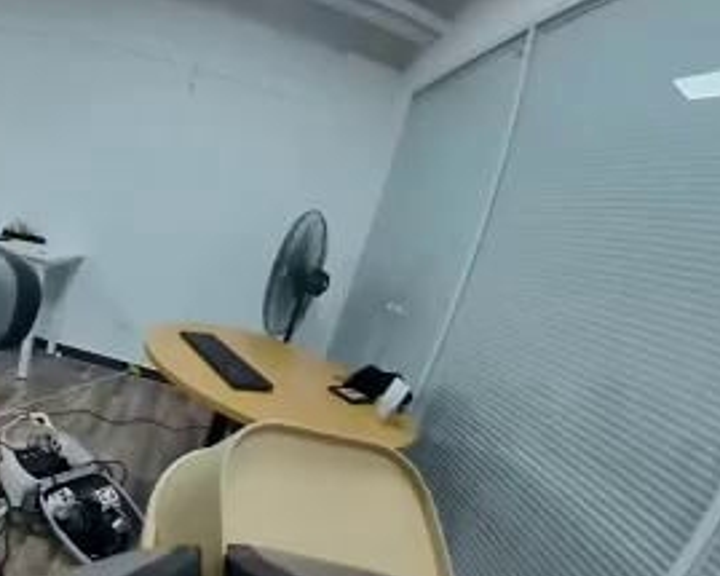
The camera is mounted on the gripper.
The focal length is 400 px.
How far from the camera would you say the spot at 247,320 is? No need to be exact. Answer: 8 ft
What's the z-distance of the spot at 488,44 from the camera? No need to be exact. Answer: 6 ft
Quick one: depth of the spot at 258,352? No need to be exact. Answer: 5 ft
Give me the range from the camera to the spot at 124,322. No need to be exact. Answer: 8 ft
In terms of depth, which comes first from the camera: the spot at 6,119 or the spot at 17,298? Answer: The spot at 17,298
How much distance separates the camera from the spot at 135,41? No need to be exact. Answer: 7 ft
